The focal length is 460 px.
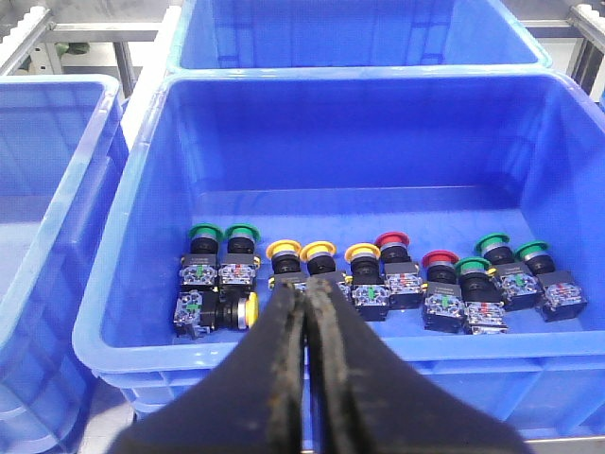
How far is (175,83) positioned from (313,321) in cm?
42.6

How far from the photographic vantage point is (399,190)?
0.59 meters

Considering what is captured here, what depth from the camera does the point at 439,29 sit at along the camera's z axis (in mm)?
779

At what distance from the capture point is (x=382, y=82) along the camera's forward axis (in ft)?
1.60

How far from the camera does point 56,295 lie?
33.2 centimetres

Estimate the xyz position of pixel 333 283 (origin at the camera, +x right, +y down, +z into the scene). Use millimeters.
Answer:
(7, 19, 113)

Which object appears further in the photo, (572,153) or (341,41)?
(341,41)

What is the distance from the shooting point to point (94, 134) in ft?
1.35

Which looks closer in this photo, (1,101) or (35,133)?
(1,101)

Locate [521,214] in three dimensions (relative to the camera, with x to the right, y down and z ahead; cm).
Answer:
(26.4, 1.0, 56.5)

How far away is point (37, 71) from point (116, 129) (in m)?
1.07

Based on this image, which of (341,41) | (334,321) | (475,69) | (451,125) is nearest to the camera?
(334,321)

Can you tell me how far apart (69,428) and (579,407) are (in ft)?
1.25

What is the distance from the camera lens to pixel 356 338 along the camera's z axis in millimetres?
84

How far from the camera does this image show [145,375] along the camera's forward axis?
0.894ft

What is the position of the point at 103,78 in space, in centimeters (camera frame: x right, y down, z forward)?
(-20.5, -13.1, 47.9)

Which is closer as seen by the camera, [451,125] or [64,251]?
[64,251]

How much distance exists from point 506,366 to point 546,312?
0.661ft

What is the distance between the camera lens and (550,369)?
288mm

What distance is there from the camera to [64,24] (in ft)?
3.50

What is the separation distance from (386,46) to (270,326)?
0.78 meters

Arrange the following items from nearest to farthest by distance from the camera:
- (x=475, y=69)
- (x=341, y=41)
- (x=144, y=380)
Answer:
(x=144, y=380) < (x=475, y=69) < (x=341, y=41)

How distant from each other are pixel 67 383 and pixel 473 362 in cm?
29.1
